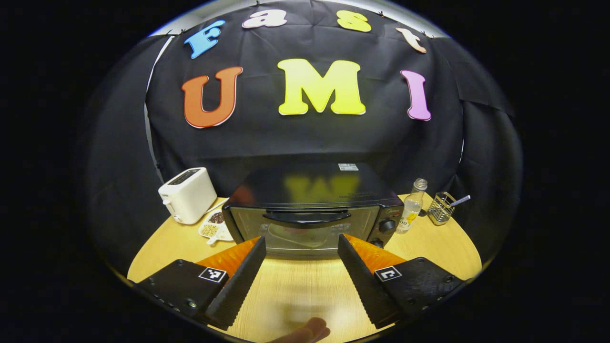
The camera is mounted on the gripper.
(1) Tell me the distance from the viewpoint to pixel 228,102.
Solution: 0.48m
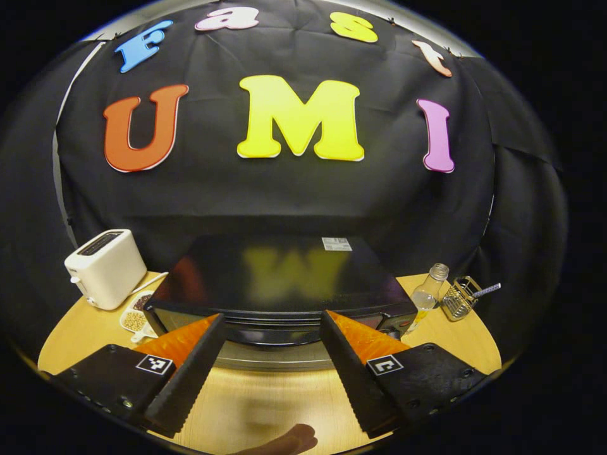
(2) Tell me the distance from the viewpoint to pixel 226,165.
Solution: 0.45m
